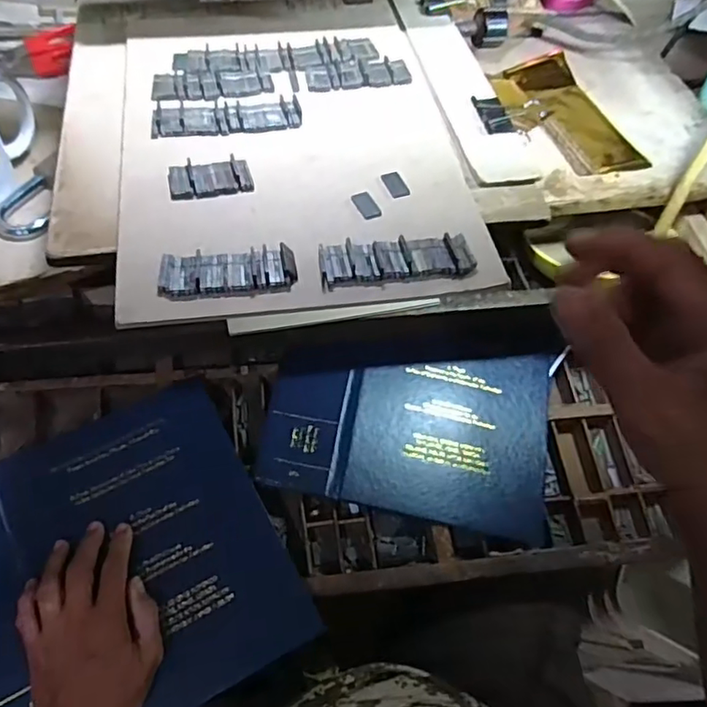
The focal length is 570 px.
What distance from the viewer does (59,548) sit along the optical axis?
48.3 cm

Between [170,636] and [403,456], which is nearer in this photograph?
[170,636]

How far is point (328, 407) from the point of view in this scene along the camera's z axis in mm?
603

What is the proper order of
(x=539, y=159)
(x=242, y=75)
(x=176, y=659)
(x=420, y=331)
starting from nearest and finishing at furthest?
1. (x=242, y=75)
2. (x=176, y=659)
3. (x=539, y=159)
4. (x=420, y=331)

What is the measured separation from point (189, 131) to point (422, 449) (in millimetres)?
380

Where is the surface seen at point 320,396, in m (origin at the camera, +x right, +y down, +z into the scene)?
(-0.039, 0.048, 0.606)

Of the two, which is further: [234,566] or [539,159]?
[539,159]

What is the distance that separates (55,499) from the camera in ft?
1.676

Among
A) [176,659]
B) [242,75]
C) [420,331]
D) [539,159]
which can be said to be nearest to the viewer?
[242,75]

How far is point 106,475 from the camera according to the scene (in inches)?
20.89

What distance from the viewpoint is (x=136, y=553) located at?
49.6 cm

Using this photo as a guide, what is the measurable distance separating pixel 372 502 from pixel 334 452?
2.47 inches

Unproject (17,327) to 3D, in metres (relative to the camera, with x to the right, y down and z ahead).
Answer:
(-0.360, -0.026, 0.578)

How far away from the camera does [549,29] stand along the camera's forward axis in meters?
0.695

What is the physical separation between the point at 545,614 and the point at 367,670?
194 mm

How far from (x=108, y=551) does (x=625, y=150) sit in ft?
2.070

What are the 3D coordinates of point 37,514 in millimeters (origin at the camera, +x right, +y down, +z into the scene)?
(-298, 152, 503)

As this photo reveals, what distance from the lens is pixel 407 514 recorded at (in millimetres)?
575

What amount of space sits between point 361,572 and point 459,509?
118 mm

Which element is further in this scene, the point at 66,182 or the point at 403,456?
the point at 403,456

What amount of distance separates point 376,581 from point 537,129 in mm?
482

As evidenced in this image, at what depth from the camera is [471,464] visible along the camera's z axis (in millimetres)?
598

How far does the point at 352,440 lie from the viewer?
1.934 feet
